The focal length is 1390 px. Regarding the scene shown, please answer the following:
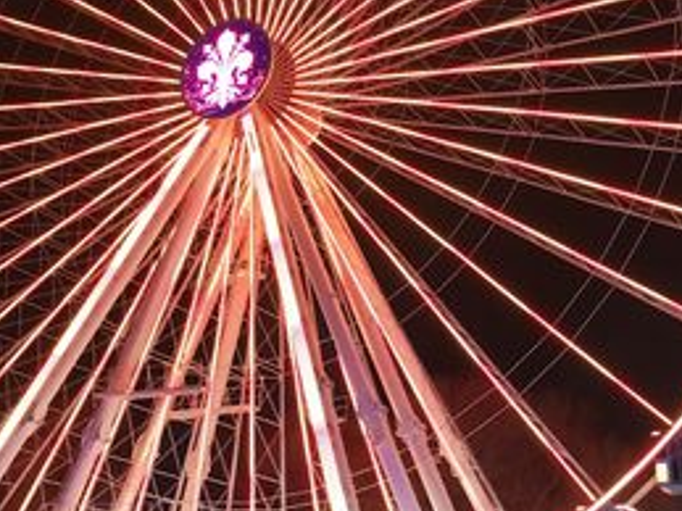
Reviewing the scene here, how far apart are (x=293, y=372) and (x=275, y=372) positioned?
275 cm

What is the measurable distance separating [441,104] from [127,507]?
919 centimetres

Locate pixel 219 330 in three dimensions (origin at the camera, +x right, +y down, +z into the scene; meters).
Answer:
(-2.14, 1.33, 24.46)

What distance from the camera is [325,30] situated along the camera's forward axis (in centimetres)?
2365

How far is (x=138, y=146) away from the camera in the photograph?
2461 cm

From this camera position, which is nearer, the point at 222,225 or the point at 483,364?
the point at 483,364

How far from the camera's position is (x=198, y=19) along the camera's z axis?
24.9m

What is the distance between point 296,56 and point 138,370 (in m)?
6.06

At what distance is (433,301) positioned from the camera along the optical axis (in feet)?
70.7

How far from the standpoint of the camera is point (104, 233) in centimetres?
2496

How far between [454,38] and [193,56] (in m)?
4.93

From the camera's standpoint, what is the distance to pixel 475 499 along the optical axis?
71.8ft

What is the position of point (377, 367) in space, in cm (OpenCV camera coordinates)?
(59, 181, 2247)

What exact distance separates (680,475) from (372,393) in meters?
5.24

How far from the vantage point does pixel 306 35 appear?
78.2ft

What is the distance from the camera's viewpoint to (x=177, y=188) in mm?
23335

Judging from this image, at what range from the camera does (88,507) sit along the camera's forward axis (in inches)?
985

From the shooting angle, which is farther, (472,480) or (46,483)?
(46,483)

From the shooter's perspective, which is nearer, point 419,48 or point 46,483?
point 419,48

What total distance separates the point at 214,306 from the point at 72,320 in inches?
112

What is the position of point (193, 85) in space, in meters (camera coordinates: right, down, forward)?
(-2.54, -2.92, 23.85)
